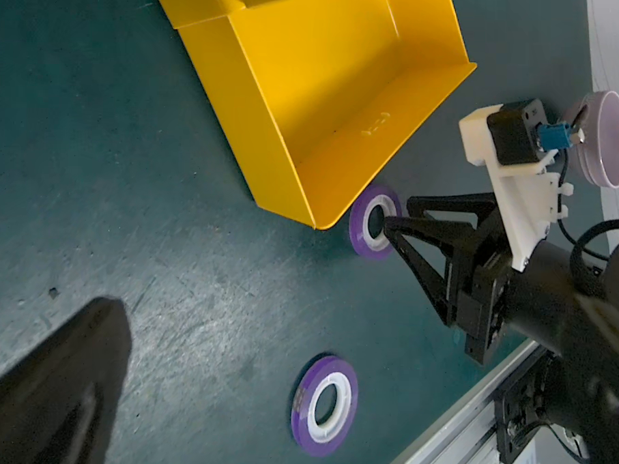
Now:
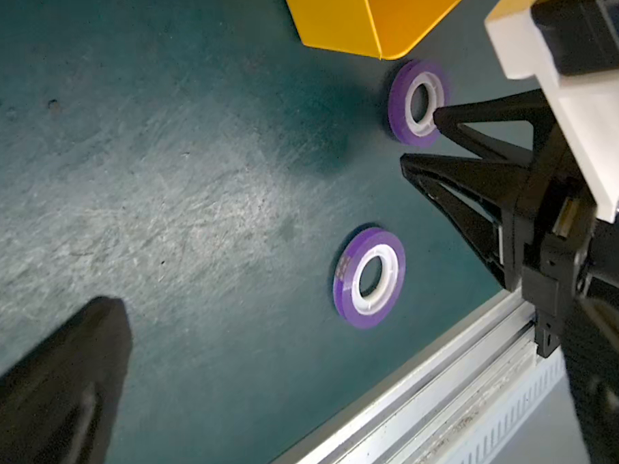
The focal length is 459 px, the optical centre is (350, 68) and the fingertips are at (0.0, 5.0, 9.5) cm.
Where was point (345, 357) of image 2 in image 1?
out of view
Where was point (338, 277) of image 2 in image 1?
[295, 409]
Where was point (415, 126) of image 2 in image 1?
[372, 242]
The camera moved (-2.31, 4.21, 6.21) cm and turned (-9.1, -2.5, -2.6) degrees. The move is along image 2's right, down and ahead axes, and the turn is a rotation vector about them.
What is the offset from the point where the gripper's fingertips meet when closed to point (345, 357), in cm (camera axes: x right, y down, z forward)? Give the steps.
In image 1: out of view, so can't triangulate
Depth ≈ 27.2 cm
Right of the camera ≈ -0.3 cm
Down from the camera ≈ 16.1 cm
Offset = (right, down, depth) − fingertips = (-0.3, 16.1, 27.2) − (0.0, 5.0, 9.5) = (-0.3, 11.1, 17.7) cm
Between the fingers? no
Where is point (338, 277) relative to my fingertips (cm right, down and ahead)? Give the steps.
In image 1: (295, 409)
Lens distortion: small
Corrected for the turn = (295, 409) rotated by (9.1, 2.5, 2.6) degrees = (307, 304)
Parallax in x = 307 − 338 = -31 px
Pixels from centre = 307 − 350 = -43 px
Depth = (focal length × move right − pixels from centre × move ahead) / parallax = (459 × (-2.31) − (-43) × 6.21) / (-31) = (-1060.29 − (-267.03)) / (-31) = -793.26 / (-31) = 25.6 cm
Right of the camera ≈ -0.7 cm
Down from the camera ≈ 10.9 cm
Offset = (right, down, depth) − fingertips = (-0.7, 10.9, 25.6) − (0.0, 5.0, 9.5) = (-0.7, 5.9, 16.1) cm
Between the fingers? no
